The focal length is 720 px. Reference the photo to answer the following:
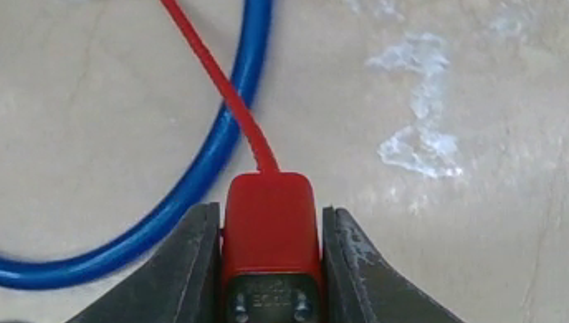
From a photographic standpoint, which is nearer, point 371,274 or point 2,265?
point 371,274

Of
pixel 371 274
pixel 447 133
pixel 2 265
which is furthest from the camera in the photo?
pixel 2 265

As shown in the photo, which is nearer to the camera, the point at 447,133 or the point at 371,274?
the point at 371,274

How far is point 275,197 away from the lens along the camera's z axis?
135mm

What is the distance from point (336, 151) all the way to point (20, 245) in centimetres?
14.4

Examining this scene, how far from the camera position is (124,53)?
0.32 meters

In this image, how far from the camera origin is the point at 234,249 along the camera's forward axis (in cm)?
11.5

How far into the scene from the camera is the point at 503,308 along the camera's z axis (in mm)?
274

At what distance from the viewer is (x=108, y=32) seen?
318 mm

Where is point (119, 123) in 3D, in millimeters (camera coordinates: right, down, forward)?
(-72, -17, 313)

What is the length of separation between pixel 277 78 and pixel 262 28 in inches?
0.85

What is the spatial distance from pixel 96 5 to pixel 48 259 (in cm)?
11.4

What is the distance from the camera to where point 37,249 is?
31.5 cm

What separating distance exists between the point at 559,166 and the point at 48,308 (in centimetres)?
21.7

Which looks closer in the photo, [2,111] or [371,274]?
[371,274]

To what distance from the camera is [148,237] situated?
296 mm

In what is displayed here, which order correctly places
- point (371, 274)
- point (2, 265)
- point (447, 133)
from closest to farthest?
point (371, 274) < point (447, 133) < point (2, 265)

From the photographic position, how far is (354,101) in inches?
11.51

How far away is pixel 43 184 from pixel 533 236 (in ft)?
0.67

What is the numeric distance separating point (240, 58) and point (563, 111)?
0.13 m

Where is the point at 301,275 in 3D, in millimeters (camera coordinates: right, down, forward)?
(3, 19, 120)

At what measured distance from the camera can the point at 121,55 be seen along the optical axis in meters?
0.32

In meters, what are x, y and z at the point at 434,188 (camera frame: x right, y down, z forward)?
(0.058, 0.010, 0.283)
